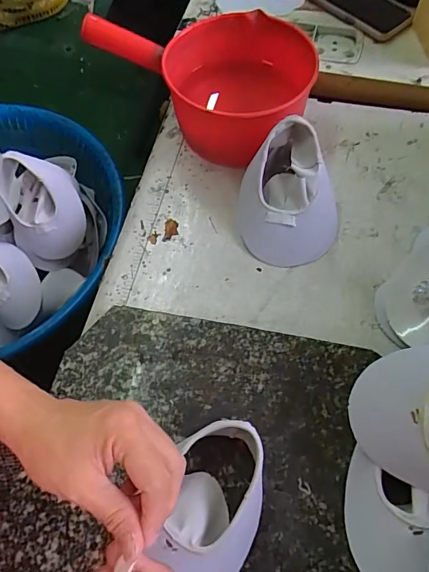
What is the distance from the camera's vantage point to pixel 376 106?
619 millimetres

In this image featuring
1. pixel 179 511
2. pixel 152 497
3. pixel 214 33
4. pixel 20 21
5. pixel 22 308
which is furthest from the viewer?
pixel 20 21

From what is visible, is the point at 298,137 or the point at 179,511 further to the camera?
the point at 298,137

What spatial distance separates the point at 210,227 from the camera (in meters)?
0.539

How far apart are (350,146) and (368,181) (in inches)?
2.53

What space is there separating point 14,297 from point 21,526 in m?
0.364

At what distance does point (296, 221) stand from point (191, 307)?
156mm

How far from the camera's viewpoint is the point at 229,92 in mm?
624

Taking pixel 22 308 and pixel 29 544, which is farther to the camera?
pixel 22 308

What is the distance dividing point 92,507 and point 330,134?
546mm

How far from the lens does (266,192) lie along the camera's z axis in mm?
509

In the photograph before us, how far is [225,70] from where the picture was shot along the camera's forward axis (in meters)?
0.606

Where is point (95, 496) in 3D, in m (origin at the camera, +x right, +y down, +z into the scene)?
(-0.065, 0.116, 0.236)

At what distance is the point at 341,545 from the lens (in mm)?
361

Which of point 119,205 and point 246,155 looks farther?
point 119,205

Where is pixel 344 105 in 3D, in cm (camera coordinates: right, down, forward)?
(19.1, -26.4, 62.6)

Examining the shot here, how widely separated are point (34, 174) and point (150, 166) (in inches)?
6.45

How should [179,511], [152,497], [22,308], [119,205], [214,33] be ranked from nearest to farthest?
[152,497], [179,511], [214,33], [22,308], [119,205]

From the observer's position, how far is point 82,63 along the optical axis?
6.087 feet

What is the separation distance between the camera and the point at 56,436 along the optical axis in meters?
0.238

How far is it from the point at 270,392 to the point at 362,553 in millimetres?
149

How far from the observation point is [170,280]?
50.5cm

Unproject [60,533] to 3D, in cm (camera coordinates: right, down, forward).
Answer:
(-13.6, 21.9, 37.8)
